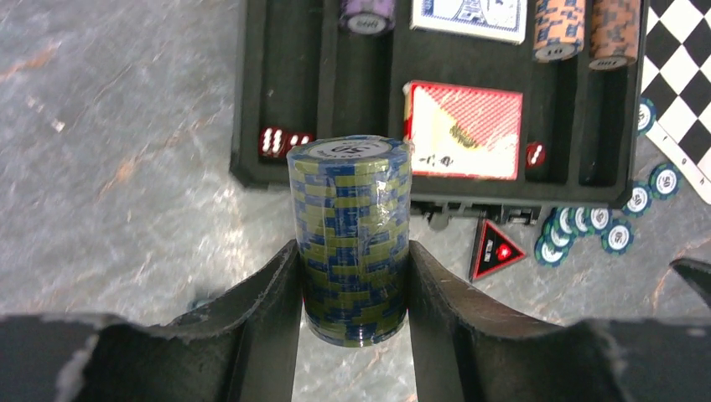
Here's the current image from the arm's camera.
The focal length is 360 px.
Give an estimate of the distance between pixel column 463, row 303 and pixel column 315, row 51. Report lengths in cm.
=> 24.3 cm
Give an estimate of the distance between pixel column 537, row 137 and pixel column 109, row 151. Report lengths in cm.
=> 35.6 cm
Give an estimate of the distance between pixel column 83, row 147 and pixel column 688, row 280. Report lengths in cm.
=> 45.7 cm
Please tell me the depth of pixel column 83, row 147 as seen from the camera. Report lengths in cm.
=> 28.5 cm
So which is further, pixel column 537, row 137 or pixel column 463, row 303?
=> Pixel column 537, row 137
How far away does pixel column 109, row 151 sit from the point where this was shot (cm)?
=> 28.9 cm
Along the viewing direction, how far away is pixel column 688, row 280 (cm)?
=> 24.6 cm
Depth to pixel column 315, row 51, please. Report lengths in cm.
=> 27.4 cm
